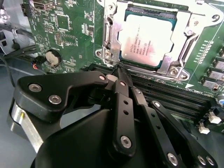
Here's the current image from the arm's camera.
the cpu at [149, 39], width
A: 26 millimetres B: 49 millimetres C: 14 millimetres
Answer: B: 49 millimetres
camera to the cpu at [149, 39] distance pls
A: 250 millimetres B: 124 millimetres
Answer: B: 124 millimetres
